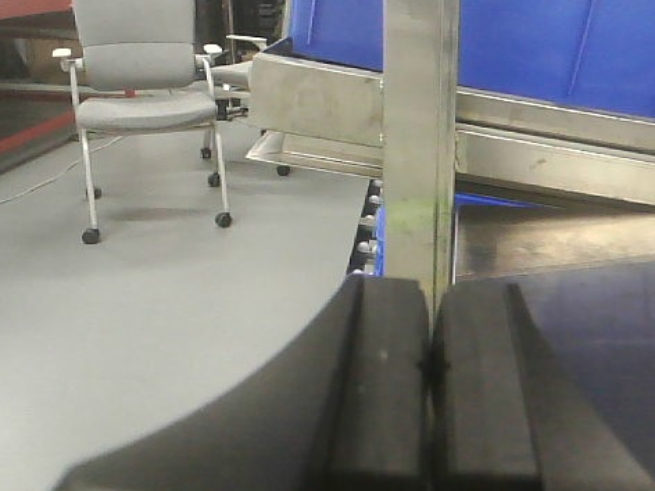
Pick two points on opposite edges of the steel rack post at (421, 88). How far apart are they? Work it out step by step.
True span ≈ 5.9 cm
Opposite edges: (383, 88), (455, 88)
Span in the image = 455 - 383 = 72 px
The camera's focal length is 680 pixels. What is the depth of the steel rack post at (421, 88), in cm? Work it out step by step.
Distance = focal length * true span / span in the image = 680 * 5.9 / 72 = 55.7 cm
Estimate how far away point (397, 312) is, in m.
0.10
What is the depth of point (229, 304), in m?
1.97
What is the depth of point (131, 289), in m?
2.05
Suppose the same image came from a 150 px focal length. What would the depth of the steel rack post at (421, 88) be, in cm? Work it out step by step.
Distance = focal length * true span / span in the image = 150 * 5.9 / 72 = 12.3 cm
